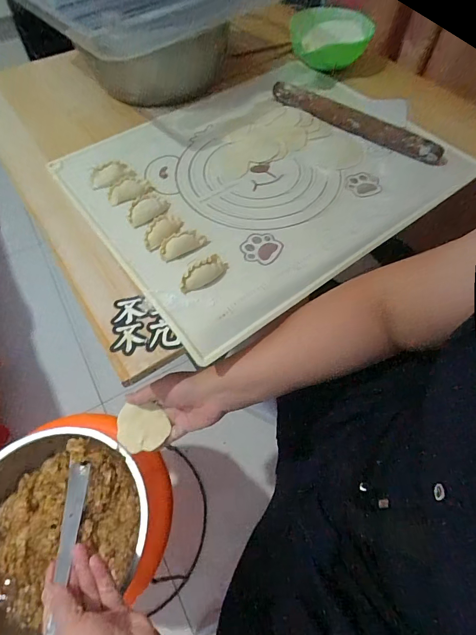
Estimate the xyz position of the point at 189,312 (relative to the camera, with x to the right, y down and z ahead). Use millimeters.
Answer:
(-53, -6, 396)

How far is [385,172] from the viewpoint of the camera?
1.680 ft

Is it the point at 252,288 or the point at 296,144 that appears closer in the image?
the point at 252,288

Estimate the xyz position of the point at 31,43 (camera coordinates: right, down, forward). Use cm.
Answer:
(-90.8, -120.2, 159.1)

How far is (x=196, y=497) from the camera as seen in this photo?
79.2 centimetres

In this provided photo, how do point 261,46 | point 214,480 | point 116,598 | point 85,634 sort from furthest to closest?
point 214,480
point 261,46
point 116,598
point 85,634

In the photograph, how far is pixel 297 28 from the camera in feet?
2.135

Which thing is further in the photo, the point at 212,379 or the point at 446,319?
the point at 212,379

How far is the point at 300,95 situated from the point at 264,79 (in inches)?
3.85

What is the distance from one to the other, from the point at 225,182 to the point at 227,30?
0.870 ft

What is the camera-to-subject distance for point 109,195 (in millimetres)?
488

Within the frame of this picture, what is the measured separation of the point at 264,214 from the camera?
1.567 feet

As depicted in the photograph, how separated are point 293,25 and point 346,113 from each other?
0.238 metres

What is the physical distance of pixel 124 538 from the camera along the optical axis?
18.32 inches

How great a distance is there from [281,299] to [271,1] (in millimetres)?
492

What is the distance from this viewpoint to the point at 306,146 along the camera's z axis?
0.547m

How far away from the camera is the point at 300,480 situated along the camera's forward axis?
22.17 inches

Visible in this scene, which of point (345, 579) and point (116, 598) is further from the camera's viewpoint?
point (345, 579)

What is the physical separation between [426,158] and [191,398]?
1.521 ft

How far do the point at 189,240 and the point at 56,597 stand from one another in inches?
14.64

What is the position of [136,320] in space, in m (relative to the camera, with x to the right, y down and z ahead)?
(-0.110, 0.004, 0.394)

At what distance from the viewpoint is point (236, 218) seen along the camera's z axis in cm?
47.4

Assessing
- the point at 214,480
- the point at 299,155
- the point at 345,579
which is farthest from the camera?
the point at 214,480
